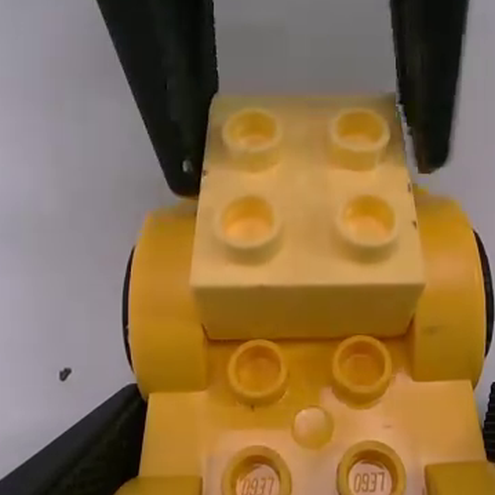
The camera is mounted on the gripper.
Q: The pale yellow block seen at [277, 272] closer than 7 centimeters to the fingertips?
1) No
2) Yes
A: 2)
